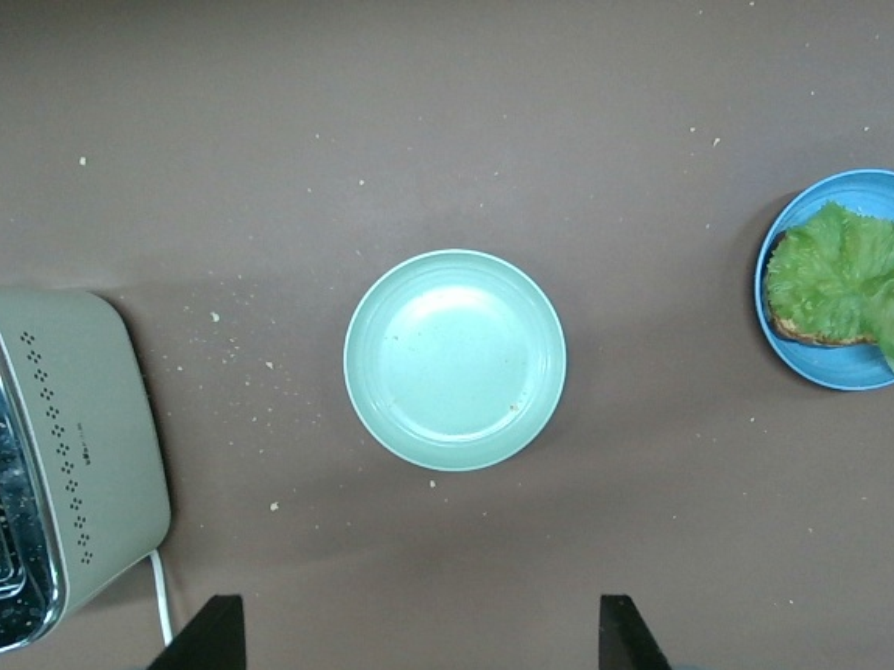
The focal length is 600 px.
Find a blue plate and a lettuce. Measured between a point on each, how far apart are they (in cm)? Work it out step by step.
Blue plate: at (890, 195), depth ≈ 55.1 cm
Lettuce: at (835, 265), depth ≈ 52.8 cm
Gap in the image plane ≈ 9.5 cm
Depth gap = 55.1 - 52.8 = 2.3 cm
Straight-line distance = sqrt(gap in the image plane^2 + depth gap^2) = sqrt(9.5^2 + 2.3^2) = 9.8 cm
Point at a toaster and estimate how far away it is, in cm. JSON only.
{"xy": [64, 505], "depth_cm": 40.5}
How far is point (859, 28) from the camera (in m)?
0.542
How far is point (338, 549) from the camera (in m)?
0.577
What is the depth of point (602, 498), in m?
0.580
